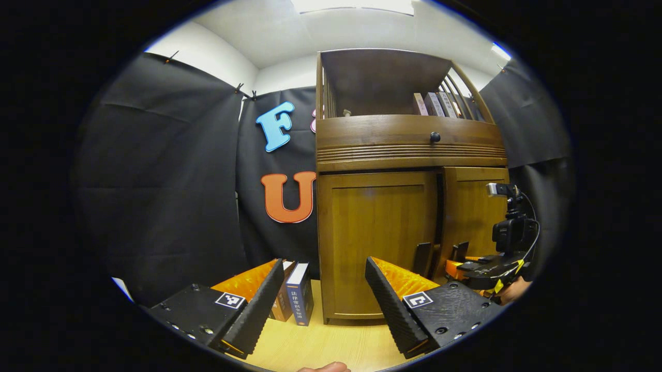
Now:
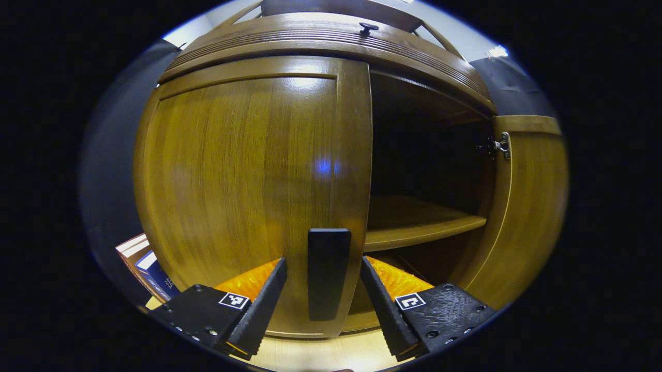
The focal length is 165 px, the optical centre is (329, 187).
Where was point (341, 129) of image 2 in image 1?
[430, 207]
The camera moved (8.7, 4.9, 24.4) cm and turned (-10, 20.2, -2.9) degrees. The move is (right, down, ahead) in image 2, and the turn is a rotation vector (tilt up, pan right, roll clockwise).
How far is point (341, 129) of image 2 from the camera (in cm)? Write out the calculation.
Same point in image 1: (430, 207)
Lens distortion: too large to triangulate
Depth by eye ≈ 12.2 cm
